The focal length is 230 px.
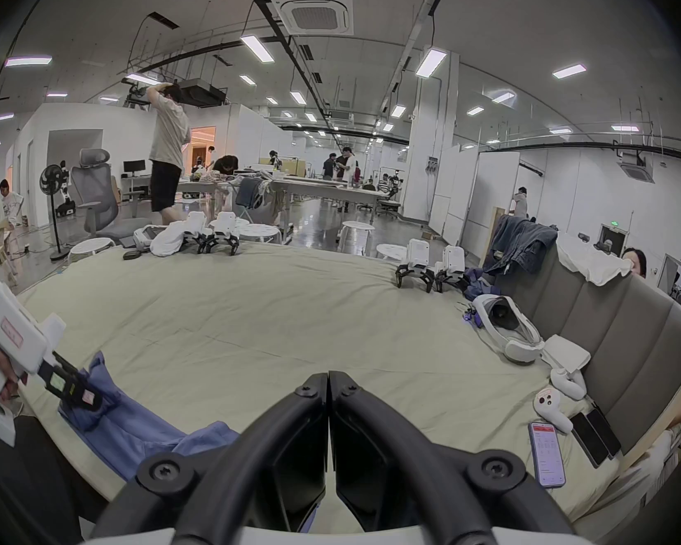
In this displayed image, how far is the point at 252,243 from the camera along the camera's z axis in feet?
3.764

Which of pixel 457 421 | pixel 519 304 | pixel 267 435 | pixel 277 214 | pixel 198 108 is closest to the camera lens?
pixel 267 435

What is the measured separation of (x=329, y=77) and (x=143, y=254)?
7961 mm

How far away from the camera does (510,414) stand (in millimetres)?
351

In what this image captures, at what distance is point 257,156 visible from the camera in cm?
660.3

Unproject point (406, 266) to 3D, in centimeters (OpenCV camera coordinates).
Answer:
(26.9, -2.6, 92.5)

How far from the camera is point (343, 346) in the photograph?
530mm

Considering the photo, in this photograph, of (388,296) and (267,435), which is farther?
(388,296)

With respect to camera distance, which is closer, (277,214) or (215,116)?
(277,214)

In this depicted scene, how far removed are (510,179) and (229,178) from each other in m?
3.744

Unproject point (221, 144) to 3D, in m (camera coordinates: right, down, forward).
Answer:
(-3.613, -3.911, 5.841)

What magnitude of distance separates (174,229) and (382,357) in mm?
1035

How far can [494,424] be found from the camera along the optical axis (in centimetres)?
33.3

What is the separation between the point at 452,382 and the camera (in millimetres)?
445

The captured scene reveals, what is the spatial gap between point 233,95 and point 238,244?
7841 mm

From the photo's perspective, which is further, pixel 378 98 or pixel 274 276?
pixel 378 98

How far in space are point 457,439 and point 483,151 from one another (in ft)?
13.874

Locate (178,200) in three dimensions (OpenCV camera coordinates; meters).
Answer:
(-4.291, -1.910, 5.067)

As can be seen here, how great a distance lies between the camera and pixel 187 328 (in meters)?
0.477

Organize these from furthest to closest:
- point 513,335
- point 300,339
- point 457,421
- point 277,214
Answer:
point 277,214 → point 513,335 → point 300,339 → point 457,421

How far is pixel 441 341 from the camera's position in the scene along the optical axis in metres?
0.588

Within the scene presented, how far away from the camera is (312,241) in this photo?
3.273m

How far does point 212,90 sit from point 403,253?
24.256ft
